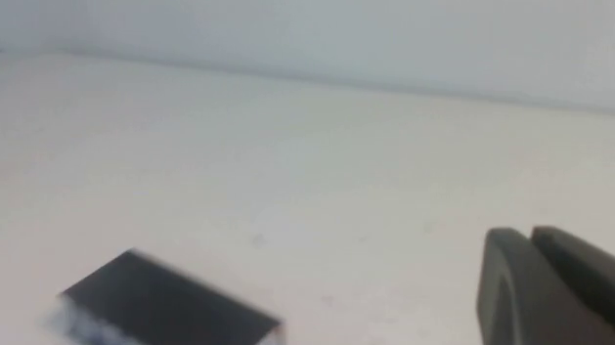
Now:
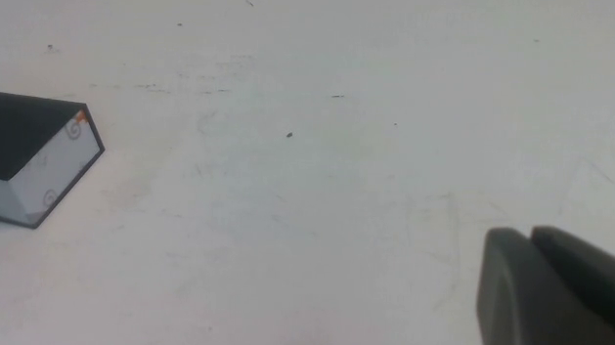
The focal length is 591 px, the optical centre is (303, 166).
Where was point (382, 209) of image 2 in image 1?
out of view
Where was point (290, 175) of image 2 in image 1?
out of view
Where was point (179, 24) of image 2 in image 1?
[358, 246]
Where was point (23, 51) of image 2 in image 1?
[233, 246]
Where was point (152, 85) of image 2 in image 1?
[331, 302]
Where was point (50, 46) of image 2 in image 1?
[253, 245]
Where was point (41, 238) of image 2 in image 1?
out of view
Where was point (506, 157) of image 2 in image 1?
out of view
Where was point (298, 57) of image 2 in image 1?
[461, 301]
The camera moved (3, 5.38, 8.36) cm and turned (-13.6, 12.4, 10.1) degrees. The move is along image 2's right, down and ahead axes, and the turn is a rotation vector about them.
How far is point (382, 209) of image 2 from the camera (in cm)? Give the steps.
Match in image 1: out of view, so can't triangulate
Depth ≈ 30.2 cm
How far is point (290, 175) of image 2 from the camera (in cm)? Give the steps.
Match in image 1: out of view, so can't triangulate
Depth ≈ 32.6 cm
